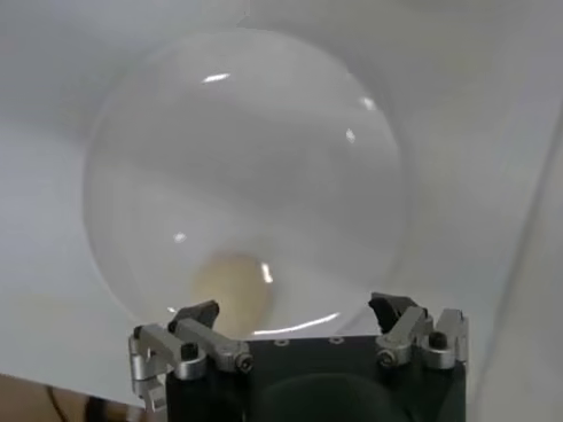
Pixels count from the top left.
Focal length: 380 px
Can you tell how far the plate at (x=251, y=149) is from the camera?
I'd say 385 mm.
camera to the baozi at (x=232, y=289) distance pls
About 382 mm from the camera.
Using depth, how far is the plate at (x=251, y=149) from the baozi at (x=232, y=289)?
roughly 143 mm
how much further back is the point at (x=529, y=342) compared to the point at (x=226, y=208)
58 mm.
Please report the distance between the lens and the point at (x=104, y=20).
Roughly 360 mm.
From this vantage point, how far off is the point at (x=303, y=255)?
About 397 mm from the camera.
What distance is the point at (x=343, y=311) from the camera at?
I'd say 405 mm.
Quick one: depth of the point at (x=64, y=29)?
Estimated at 354 mm.
